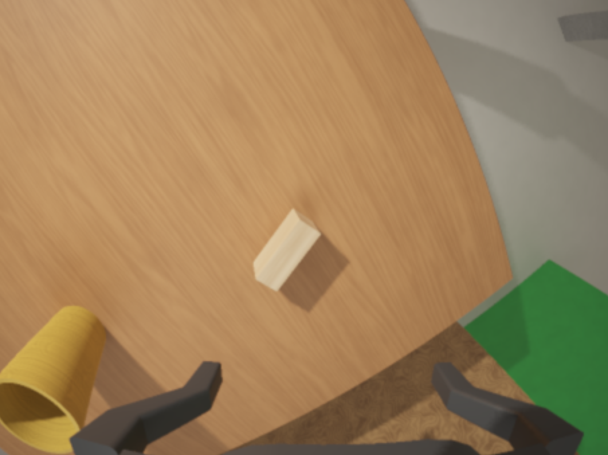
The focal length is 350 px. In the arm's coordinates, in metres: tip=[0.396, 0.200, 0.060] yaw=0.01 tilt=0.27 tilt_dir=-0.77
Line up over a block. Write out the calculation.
Block: at (285, 250)
Where the gripper would land: (285, 255)
Gap right in the picture ≈ 0.000 m
Gap up in the picture ≈ 0.004 m
Picture right, in the arm's axes = (cos(yaw), sin(yaw)) = (cos(0.01), sin(0.01)) = (1.000, 0.010)
Picture up, in the arm's axes = (-sin(yaw), cos(yaw)) = (-0.010, 1.000)
Move = gap right × picture right + gap up × picture up = 0.000 × (1.000, 0.010) + 0.004 × (-0.010, 1.000) = (0.000, 0.004) m
Goal = tip + move = (0.396, 0.200) + (0.000, 0.004) = (0.396, 0.204) m
Distance to move = √(0.000² + 0.004²) = 0.004 m
Lined up to begin with (within 0.02 m)? 0.004 < 0.02, so yes
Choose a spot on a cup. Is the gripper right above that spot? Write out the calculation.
Cup: at (54, 375)
Where the gripper would land: (285, 255)
Gap right in the picture ≈ -0.151 m
Gap up in the picture ≈ -0.046 m
Picture right, in the arm's axes = (cos(yaw), sin(yaw)) = (cos(0.01), sin(0.01)) = (1.000, 0.010)
Picture up, in the arm's axes = (-sin(yaw), cos(yaw)) = (-0.010, 1.000)
Move = gap right × picture right + gap up × picture up = -0.151 × (1.000, 0.010) + (-0.046) × (-0.010, 1.000) = (-0.151, -0.048) m
Goal = tip + move = (0.396, 0.200) + (-0.151, -0.048) = (0.245, 0.152) m
Distance to move = √((-0.151)² + (-0.048)²) = 0.158 m
Lined up (within 0.02 m)? 0.158 ≥ 0.02, so no
